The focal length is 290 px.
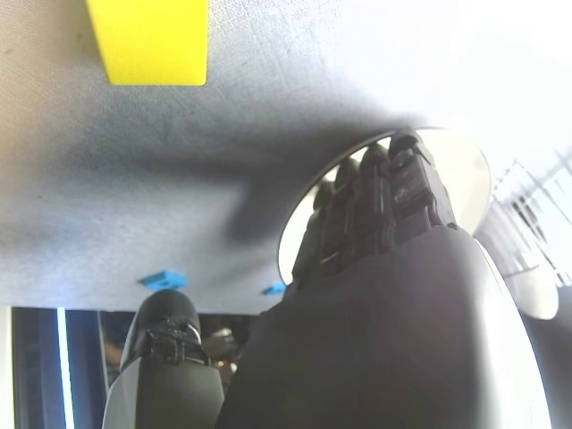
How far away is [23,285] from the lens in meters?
0.208

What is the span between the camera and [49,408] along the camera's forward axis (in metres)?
0.400

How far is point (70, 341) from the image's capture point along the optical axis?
18.32 inches

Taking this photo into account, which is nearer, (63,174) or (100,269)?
(63,174)

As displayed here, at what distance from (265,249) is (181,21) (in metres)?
0.257

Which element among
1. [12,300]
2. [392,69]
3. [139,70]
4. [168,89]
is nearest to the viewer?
[139,70]

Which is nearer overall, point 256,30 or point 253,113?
point 256,30

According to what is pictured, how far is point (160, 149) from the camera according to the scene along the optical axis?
0.140m

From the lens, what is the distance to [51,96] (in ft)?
0.326

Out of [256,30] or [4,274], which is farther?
[4,274]

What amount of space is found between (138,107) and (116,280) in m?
0.196

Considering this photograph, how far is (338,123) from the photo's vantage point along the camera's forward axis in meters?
0.169

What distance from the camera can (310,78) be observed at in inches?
5.26

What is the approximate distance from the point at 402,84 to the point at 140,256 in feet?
0.720

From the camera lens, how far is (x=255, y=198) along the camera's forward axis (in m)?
0.212

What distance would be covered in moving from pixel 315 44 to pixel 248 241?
196 mm

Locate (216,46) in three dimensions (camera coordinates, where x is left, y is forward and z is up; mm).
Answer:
(32, 105, 66)

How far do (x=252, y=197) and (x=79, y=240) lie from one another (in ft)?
0.366

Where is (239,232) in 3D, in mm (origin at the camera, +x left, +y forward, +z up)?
(59, 257, -4)

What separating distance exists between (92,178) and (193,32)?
0.096 m

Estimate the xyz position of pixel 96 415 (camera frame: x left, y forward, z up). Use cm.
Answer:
(33.8, 46.4, -30.2)

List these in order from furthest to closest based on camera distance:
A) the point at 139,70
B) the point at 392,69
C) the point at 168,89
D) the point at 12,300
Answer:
1. the point at 12,300
2. the point at 392,69
3. the point at 168,89
4. the point at 139,70

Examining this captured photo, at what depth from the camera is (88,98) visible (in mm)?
105
